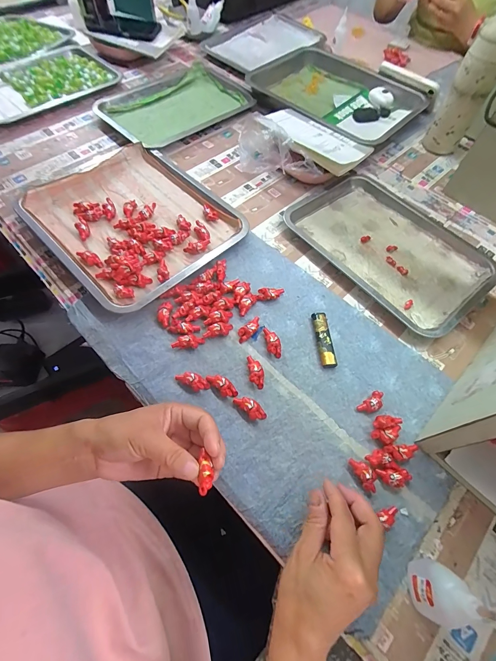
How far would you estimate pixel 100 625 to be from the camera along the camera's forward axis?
0.263 meters

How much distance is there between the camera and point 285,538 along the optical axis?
0.319m

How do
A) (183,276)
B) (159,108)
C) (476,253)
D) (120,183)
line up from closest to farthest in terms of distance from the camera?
(183,276) → (476,253) → (120,183) → (159,108)

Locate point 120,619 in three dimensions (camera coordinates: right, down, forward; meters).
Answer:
(-0.118, 0.268, 0.289)

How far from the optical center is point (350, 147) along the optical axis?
0.586 metres

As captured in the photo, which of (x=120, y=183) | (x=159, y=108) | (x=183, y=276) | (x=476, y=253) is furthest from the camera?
(x=159, y=108)

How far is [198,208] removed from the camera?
21.46 inches

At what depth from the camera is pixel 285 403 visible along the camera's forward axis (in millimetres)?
387

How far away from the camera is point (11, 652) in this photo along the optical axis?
0.199 metres

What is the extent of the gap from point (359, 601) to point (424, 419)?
0.218m

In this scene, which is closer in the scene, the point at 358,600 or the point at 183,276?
the point at 358,600

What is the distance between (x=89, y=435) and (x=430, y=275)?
0.519 meters

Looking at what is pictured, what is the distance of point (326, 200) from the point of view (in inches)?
22.21

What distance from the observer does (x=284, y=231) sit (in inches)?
20.87

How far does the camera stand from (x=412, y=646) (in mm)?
284

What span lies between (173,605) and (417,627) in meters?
0.250

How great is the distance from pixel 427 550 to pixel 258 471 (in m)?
0.187

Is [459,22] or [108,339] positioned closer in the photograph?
[108,339]

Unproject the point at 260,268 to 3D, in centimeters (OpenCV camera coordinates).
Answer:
(1.9, -9.7, 48.9)

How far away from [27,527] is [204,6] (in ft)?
3.851

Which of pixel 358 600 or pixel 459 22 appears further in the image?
pixel 459 22

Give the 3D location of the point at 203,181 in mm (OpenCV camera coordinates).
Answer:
(-83, -279, 582)

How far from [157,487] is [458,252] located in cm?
60.1
